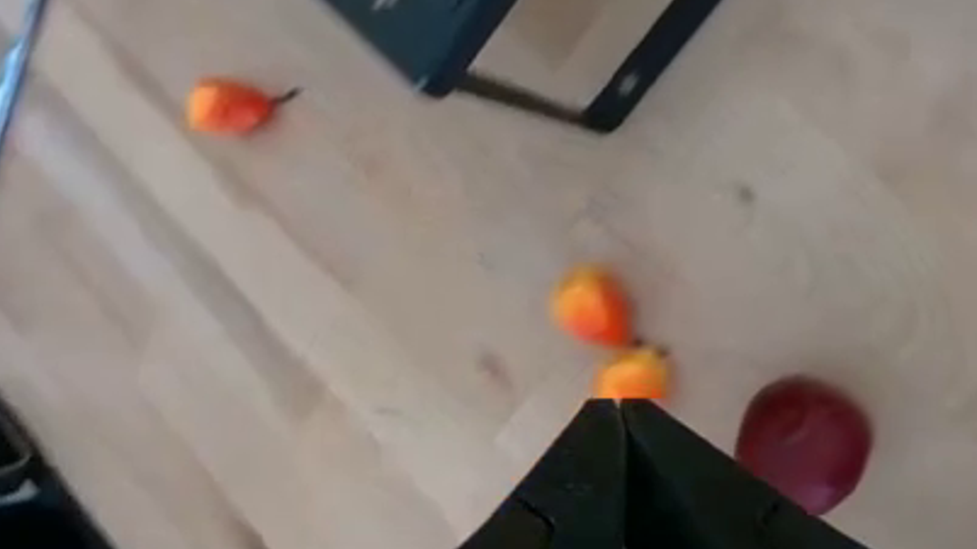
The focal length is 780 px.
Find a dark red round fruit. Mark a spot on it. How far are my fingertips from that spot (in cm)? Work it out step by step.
Where the fingertips would meet: at (613, 428), depth ≈ 10.9 cm
Dark red round fruit: at (803, 448), depth ≈ 25.7 cm
Forward = object depth − fingertip depth = 25.7 − 10.9 = 14.8 cm
Right of the fingertips ≈ 7.7 cm
Down from the fingertips ≈ 3.2 cm
Total distance = √(forward² + right² + down²) = √(14.8² + 7.7² + 3.2²) = 17.0 cm
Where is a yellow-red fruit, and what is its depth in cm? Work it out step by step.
Pixel: (591, 307)
Edges: (552, 306), (630, 306)
Span in the image = 630 − 552 = 78 px
True span ≈ 3.0 cm
Depth = focal length × true span ÷ span in the image = 780 × 3.0 ÷ 78 = 30.0 cm
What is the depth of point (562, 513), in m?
0.070
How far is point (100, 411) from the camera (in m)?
0.450
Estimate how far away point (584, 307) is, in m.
0.297
